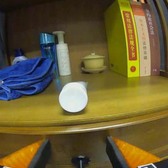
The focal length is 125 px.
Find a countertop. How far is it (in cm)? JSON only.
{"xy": [135, 98], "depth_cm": 18.5}
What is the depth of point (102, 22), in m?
0.410
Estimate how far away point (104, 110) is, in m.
0.161
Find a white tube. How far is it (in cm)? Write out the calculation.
Location: (74, 96)
Opposite edges: (58, 97), (87, 97)
Span in pixels = 87 - 58 = 29 px
Physical span ≈ 3.6 cm
Distance = focal length · physical span / span in pixels = 125 · 3.6 / 29 = 15.5 cm
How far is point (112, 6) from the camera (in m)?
0.292
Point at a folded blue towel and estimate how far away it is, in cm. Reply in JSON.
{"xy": [19, 79], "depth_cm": 23.5}
